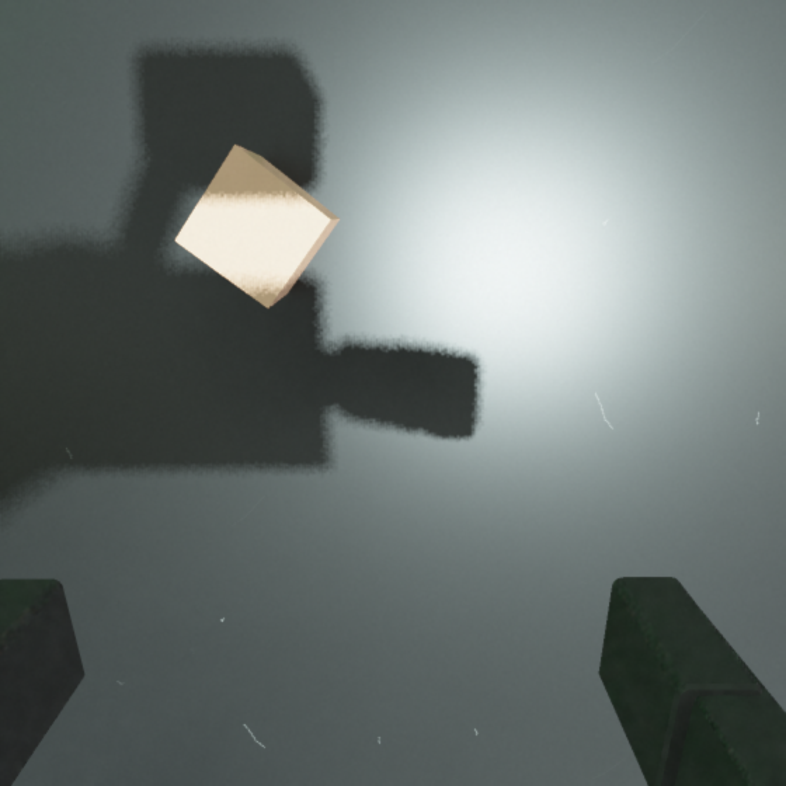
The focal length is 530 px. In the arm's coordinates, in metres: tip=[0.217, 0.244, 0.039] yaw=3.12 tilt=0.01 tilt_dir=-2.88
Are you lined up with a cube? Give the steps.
Cube: pixel (256, 226)
Spot straight below the gripper: (362, 428)
Error right in the picture ≈ -0.023 m
Error up in the picture ≈ 0.066 m
Picture right, in the arm's axes = (cos(yaw), sin(yaw)) = (cos(3.12), sin(3.12)) = (-1.000, 0.022)
Picture up, in the arm's axes = (-sin(yaw), cos(yaw)) = (-0.022, -1.000)
Move = error right · picture right + error up · picture up = -0.023 · (-1.000, 0.022) + 0.066 · (-0.022, -1.000) = (0.022, -0.067) m
New position = tip + move = (0.217, 0.244) + (0.022, -0.067) = (0.239, 0.177) m
Distance to move = √(0.022² + (-0.067)²) = 0.071 m
Lined up (within 0.02 m)? 0.071 ≥ 0.02, so no
